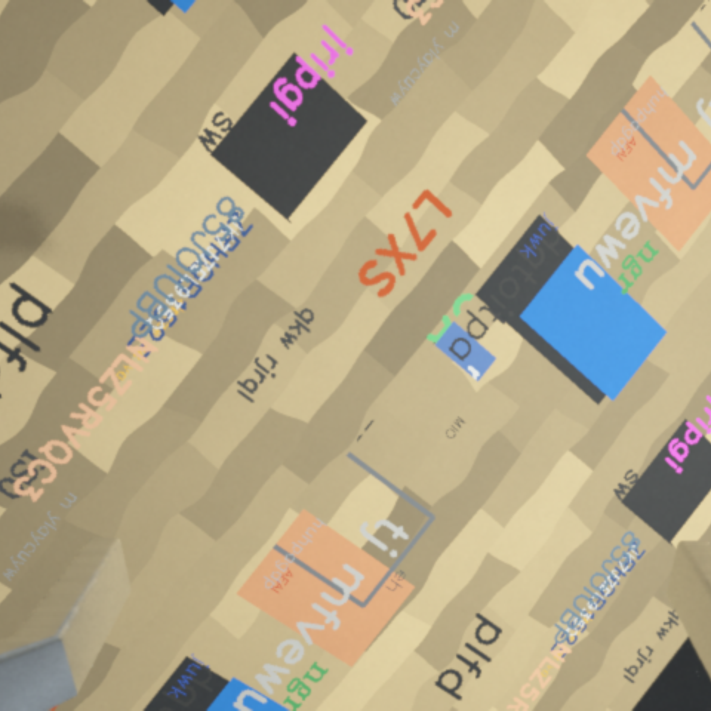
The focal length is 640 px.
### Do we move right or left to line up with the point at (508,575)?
right

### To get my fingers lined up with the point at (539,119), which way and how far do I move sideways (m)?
right: 0.060 m

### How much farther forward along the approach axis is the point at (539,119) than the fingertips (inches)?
approx. 8.0 in

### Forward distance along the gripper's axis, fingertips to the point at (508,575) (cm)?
approx. 14.8 cm

